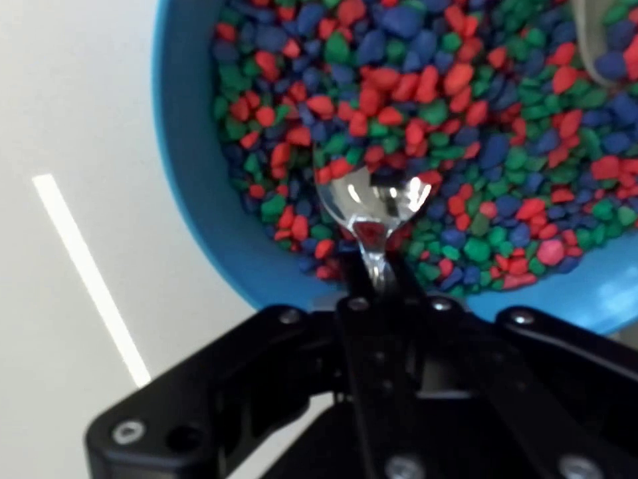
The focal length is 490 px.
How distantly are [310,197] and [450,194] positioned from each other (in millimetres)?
47

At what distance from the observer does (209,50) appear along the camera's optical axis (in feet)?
0.43

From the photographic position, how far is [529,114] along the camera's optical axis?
15.5 centimetres

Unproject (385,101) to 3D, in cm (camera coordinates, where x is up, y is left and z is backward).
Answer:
(4.1, -1.9, -14.6)

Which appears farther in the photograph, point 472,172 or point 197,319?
point 197,319

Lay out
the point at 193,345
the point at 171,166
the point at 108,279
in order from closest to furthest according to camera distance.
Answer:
the point at 171,166 → the point at 108,279 → the point at 193,345

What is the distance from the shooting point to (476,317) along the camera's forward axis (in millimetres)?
128

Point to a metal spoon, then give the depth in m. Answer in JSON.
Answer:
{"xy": [373, 199], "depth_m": 0.160}

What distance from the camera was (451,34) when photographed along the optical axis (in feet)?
0.45

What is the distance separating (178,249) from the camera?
8.71 inches

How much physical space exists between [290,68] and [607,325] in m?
0.13

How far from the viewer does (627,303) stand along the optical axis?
16.4 cm

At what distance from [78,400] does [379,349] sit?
0.23m

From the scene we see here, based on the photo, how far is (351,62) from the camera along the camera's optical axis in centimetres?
14.2

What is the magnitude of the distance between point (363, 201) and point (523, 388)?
0.08 m

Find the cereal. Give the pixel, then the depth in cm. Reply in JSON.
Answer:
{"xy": [385, 92], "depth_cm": 14.5}

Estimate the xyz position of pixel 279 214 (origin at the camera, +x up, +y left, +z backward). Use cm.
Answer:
(0.8, 1.4, -16.4)

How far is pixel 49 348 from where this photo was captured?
9.77 inches

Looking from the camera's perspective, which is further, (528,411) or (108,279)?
(108,279)
